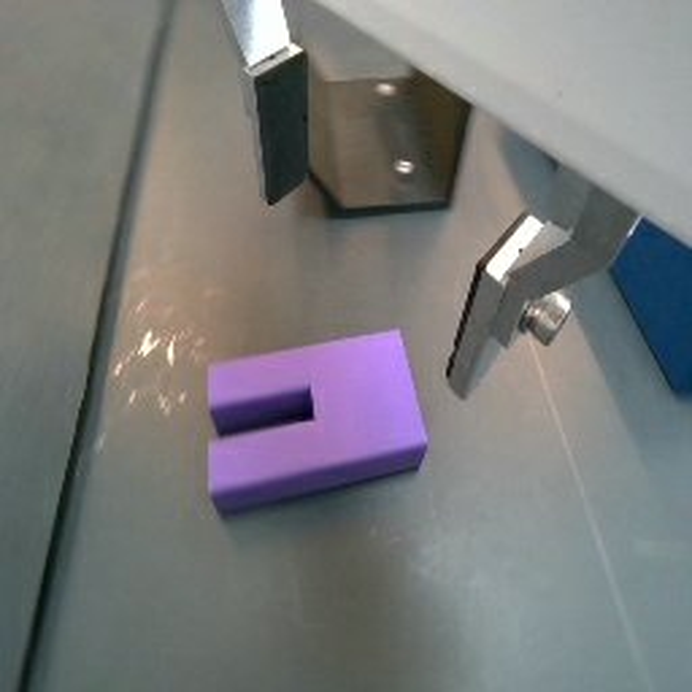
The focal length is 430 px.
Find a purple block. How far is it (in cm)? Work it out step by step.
Pixel: (374, 401)
Edge pixels: (219, 438), (414, 393)
Apparent size = sqrt((414 - 219)^2 + (438 - 393)^2) = 200 px
Real size ≈ 10.1 cm
Distance = focal length * real size / apparent size = 430 * 10.1 / 200 = 21.7 cm
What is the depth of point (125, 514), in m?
0.199
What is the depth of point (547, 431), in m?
0.222
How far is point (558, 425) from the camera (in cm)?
22.4
